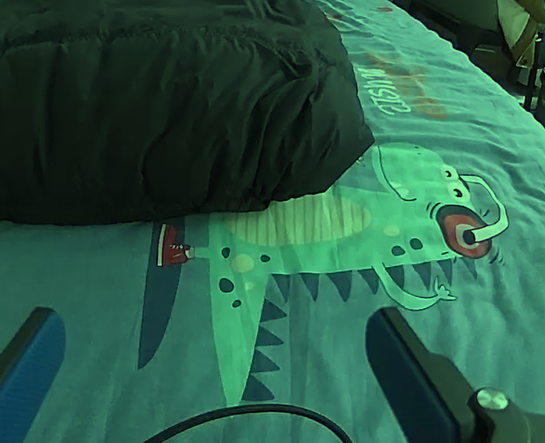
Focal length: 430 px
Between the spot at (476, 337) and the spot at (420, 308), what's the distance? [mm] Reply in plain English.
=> Around 60 millimetres.
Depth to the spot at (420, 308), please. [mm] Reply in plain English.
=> It's about 353 millimetres away.
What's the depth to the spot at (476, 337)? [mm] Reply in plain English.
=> 338 millimetres.
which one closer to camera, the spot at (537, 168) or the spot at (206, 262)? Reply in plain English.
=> It looks like the spot at (206, 262) is nearer.
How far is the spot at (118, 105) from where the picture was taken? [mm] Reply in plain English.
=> It's about 329 millimetres away.
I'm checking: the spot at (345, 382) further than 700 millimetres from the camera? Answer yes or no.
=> No
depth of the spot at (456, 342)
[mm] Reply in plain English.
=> Close to 333 millimetres.
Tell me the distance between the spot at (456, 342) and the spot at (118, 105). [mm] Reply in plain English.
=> I get 346 millimetres.
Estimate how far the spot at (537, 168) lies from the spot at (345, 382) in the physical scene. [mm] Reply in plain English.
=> Around 407 millimetres, point to point.
